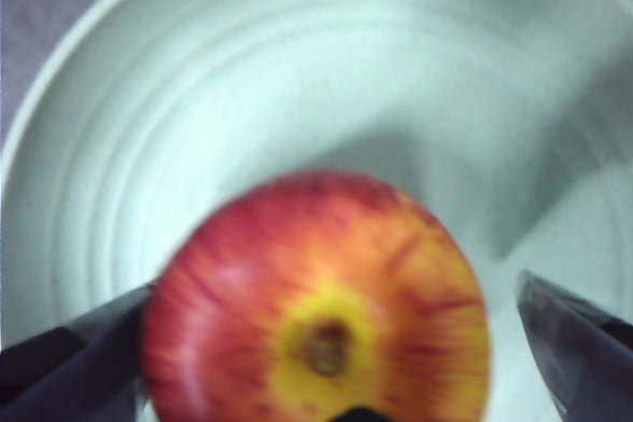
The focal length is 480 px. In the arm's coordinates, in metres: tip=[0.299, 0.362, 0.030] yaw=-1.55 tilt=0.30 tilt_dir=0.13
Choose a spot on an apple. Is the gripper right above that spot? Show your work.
Apple: pixel (321, 298)
Going straight down, the gripper lands at: (352, 283)
Error right in the image ~ -0.004 m
Error up in the image ~ 0.011 m, after correcting for the viewing angle (in raw pixels, the point is below the landing spot)
Image right, in the arm's axes = (cos(yaw), sin(yaw)) = (cos(-1.55), sin(-1.55)) = (0.021, -1.000)
Image up, in the arm's axes = (-sin(yaw), cos(yaw)) = (1.000, 0.021)
Move = error right * image right + error up * image up = -0.004 * (0.021, -1.000) + 0.011 * (1.000, 0.021) = (0.011, 0.004) m
Goal = tip + move = (0.299, 0.362) + (0.011, 0.004) = (0.310, 0.366) m
Length of the move = sqrt(0.011**2 + 0.004**2) = 0.012 m
Lined up (within 0.02 m)? 0.012 < 0.02, so yes
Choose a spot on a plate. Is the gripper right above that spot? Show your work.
Plate: pixel (477, 70)
Going straight down, the gripper lands at: (352, 283)
Error right in the image ~ 0.033 m
Error up in the image ~ 0.059 m
Image right, in the arm's axes = (cos(yaw), sin(yaw)) = (cos(-1.55), sin(-1.55)) = (0.021, -1.000)
Image up, in the arm's axes = (-sin(yaw), cos(yaw)) = (1.000, 0.021)
Move = error right * image right + error up * image up = 0.033 * (0.021, -1.000) + 0.059 * (1.000, 0.021) = (0.060, -0.032) m
Goal = tip + move = (0.299, 0.362) + (0.060, -0.032) = (0.359, 0.330) m
Length of the move = sqrt(0.060**2 + (-0.032)**2) = 0.068 m
Lined up (within 0.02 m)? 0.068 >= 0.02, so no
